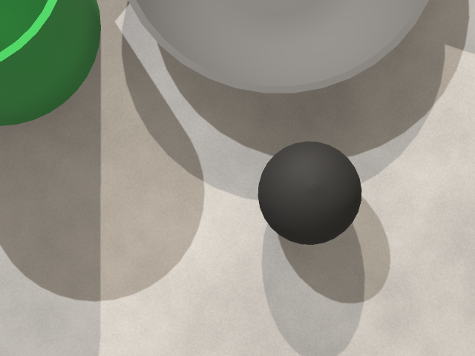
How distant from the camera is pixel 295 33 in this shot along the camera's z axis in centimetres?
44.8

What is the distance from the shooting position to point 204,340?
434mm

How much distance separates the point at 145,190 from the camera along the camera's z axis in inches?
17.41

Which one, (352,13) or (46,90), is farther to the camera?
(352,13)

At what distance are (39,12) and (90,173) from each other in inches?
2.95

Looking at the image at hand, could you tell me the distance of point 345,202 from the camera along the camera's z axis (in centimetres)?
40.4

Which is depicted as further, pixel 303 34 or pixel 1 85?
pixel 303 34

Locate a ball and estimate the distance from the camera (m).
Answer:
[309,193], 0.400 m

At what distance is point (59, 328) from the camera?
17.10 inches

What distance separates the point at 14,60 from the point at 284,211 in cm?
12.0

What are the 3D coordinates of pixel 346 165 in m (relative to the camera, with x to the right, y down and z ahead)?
(0.044, -0.005, 0.410)

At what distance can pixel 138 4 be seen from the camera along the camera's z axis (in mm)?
422

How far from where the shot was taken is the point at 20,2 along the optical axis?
449 mm

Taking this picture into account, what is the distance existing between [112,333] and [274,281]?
0.07 m

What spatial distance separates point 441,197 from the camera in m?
0.44

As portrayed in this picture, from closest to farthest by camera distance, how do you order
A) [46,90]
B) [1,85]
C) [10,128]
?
[1,85]
[46,90]
[10,128]

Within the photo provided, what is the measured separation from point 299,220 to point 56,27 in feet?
0.40

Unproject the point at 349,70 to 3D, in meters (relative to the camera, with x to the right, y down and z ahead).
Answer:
(0.046, -0.044, 0.419)
